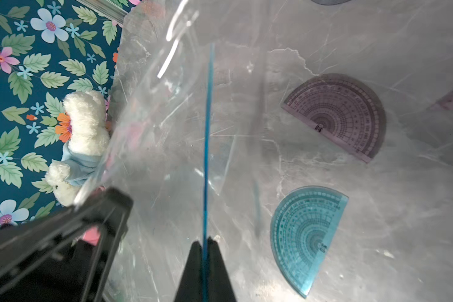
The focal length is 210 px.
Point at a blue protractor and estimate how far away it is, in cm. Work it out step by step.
Pixel: (307, 215)
Edges: (282, 273), (320, 186)
Apparent size = √((320 - 282)² + (273 - 186)²) = 95 px
Actual size ≈ 9.2 cm
Distance from the camera = focal length × actual size / apparent size = 210 × 9.2 / 95 = 20.3 cm
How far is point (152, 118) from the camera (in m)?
0.447
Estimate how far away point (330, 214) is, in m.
0.193
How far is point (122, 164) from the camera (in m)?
0.512
